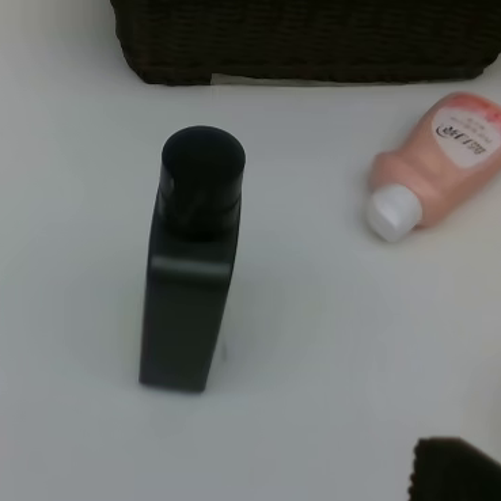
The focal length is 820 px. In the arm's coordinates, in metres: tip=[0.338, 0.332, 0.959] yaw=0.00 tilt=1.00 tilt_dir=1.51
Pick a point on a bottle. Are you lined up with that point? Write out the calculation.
Bottle: pixel (192, 279)
Where the gripper would land if lowered straight down: below the picture
Gap right in the picture: about 0.030 m
Gap up in the picture: about 0.131 m
Picture right, in the arm's axes = (cos(yaw), sin(yaw)) = (cos(0.00), sin(0.00)) = (1.000, 0.000)
Picture up, in the arm's axes = (-sin(yaw), cos(yaw)) = (0.000, 1.000)
Move = gap right * picture right + gap up * picture up = 0.030 * (1.000, 0.000) + 0.131 * (0.000, 1.000) = (0.030, 0.131) m
New position = tip + move = (0.338, 0.332) + (0.030, 0.131) = (0.368, 0.463) m
Length of the move = sqrt(0.030^2 + 0.131^2) = 0.134 m
Lined up (within 0.02 m)? 0.134 >= 0.02, so no
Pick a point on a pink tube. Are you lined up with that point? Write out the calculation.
Pink tube: pixel (440, 162)
Where the gripper would land if lowered straight down: below the picture
Gap right in the picture: about 0.184 m
Gap up in the picture: about 0.263 m
Picture right, in the arm's axes = (cos(yaw), sin(yaw)) = (cos(0.00), sin(0.00)) = (1.000, 0.000)
Picture up, in the arm's axes = (-sin(yaw), cos(yaw)) = (0.000, 1.000)
Move = gap right * picture right + gap up * picture up = 0.184 * (1.000, 0.000) + 0.263 * (0.000, 1.000) = (0.184, 0.263) m
New position = tip + move = (0.338, 0.332) + (0.184, 0.263) = (0.522, 0.595) m
Length of the move = sqrt(0.184^2 + 0.263^2) = 0.321 m
Lined up (within 0.02 m)? 0.321 >= 0.02, so no
